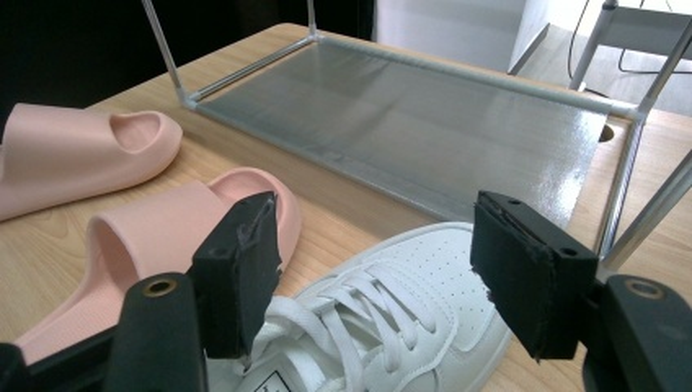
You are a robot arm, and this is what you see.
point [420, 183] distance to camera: 333 mm.
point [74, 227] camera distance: 316 mm.
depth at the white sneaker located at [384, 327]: 151 mm.
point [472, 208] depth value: 307 mm.
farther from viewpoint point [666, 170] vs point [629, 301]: Point [666, 170].
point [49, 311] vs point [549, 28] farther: Point [549, 28].
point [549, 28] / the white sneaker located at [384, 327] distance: 2621 mm.
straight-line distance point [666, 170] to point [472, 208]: 200 mm.
